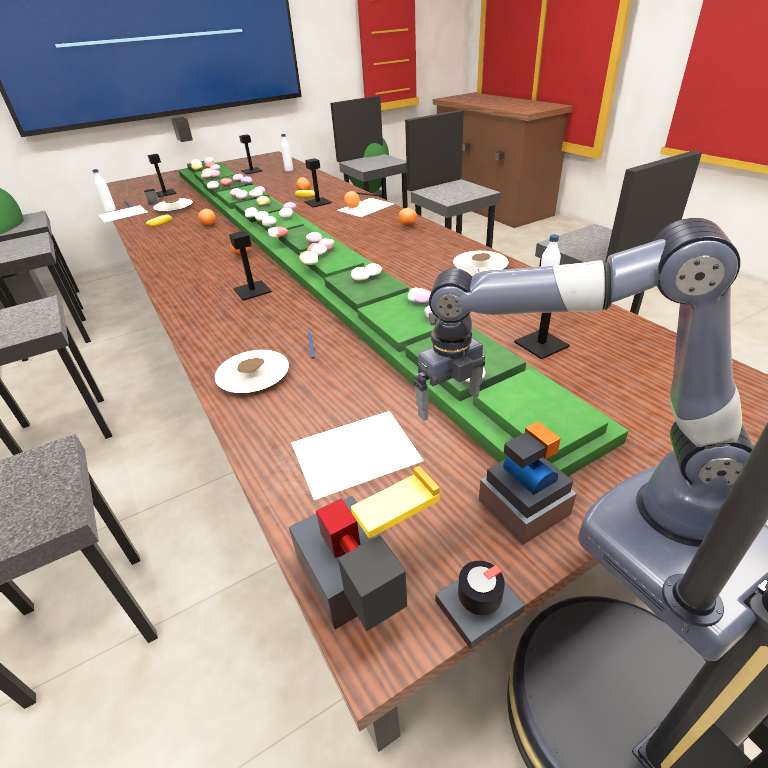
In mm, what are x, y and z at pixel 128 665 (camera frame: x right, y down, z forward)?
(-904, 996, 1752)

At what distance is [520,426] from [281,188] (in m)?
2.990

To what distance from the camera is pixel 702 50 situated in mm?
3415

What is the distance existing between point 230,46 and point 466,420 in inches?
167.65

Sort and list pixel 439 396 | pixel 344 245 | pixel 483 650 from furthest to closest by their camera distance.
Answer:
pixel 344 245 → pixel 483 650 → pixel 439 396

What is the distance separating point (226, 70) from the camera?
4204 mm

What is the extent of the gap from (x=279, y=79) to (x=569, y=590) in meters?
4.654

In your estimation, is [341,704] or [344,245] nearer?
[341,704]

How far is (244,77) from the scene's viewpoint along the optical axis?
14.100 ft

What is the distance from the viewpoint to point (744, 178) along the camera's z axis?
3556mm

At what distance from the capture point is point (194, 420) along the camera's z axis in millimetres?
2803

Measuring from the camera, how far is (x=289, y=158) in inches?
156.12

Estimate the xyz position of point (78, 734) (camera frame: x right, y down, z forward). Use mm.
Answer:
(-981, 1125, 1589)

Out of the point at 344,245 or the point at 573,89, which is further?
the point at 573,89

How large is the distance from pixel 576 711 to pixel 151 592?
1.579 m

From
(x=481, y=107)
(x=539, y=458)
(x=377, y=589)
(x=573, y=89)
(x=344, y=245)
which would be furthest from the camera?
(x=481, y=107)

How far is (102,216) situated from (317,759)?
3376mm

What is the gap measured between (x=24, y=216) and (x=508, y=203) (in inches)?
161.96

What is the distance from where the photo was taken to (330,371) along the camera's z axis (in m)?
1.758

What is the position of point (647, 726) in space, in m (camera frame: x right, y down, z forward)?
(0.692, 0.900, 1.301)

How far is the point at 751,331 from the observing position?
3.186 meters

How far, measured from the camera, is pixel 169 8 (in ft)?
12.506

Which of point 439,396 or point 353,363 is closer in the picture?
point 439,396
